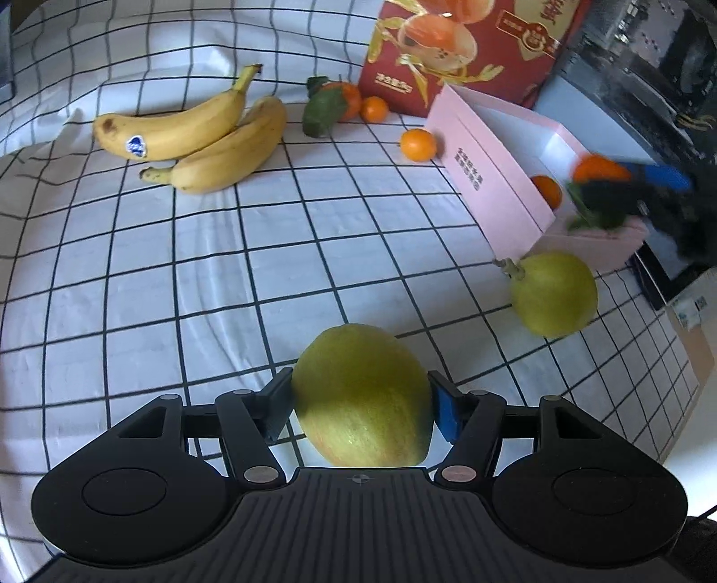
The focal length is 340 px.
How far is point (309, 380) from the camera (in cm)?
11.8
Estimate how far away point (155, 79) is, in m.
0.227
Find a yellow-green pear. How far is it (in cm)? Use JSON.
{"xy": [363, 395], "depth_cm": 10.8}
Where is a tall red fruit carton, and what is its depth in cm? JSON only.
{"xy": [457, 50], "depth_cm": 27.7}
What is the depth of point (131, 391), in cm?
13.9
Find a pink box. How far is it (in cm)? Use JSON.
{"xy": [493, 180], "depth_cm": 24.4}
